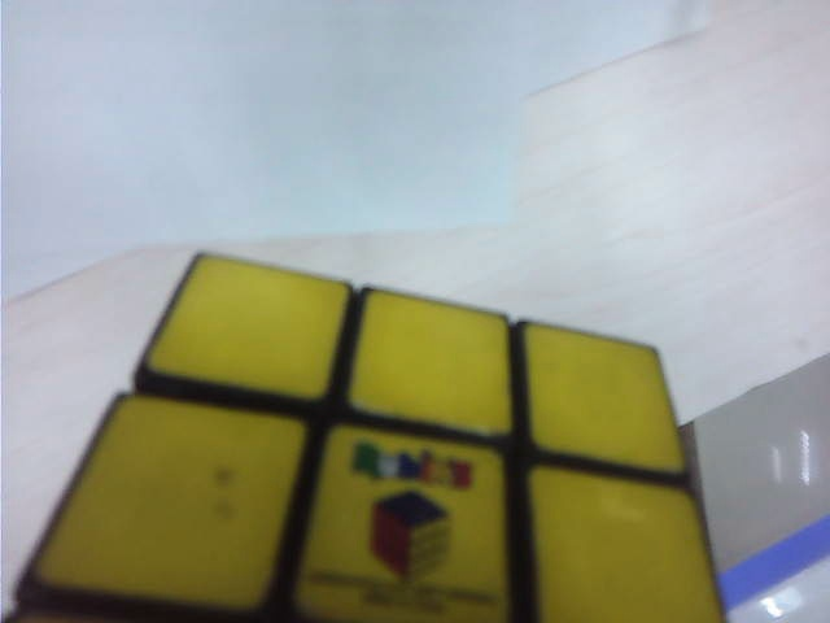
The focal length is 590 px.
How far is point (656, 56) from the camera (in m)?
0.181
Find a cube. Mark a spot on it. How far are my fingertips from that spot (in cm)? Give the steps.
Where the fingertips would meet: pixel (368, 549), depth ≈ 9.5 cm
Cube: pixel (431, 366), depth ≈ 6.3 cm
Ahead = object depth - fingertip depth = 6.3 - 9.5 = -3.2 cm
Right of the fingertips ≈ 1.0 cm
Down from the fingertips ≈ -3.2 cm
Distance = √(ahead² + right² + down²) = √((-3.2)² + 1.0² + (-3.2)²) = 4.6 cm
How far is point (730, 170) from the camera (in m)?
0.205
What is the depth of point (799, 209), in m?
0.220
